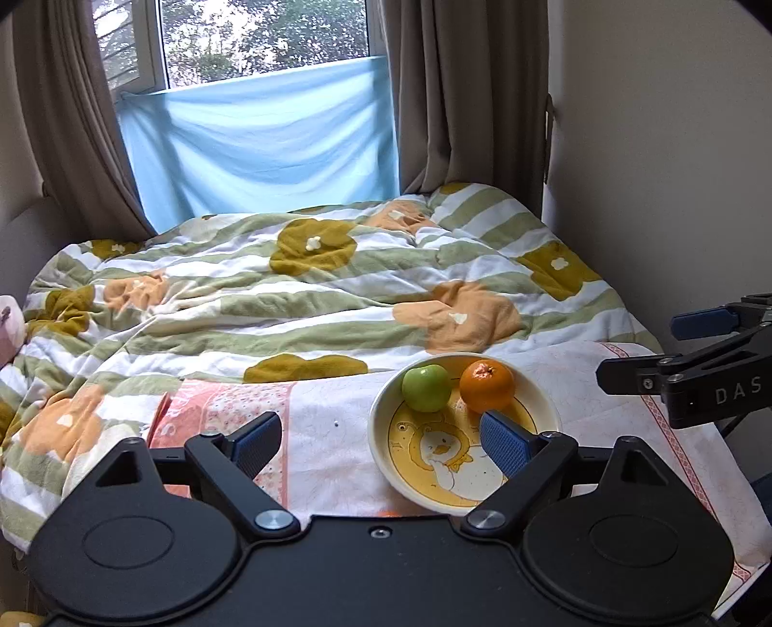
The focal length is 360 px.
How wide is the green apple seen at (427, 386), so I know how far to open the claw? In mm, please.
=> 54 mm
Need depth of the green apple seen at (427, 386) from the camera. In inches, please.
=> 14.7 in
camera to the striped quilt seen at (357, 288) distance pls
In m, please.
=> 0.887 m
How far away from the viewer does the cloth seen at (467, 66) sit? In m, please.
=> 0.952 m
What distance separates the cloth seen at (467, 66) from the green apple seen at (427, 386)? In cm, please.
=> 116.0 cm
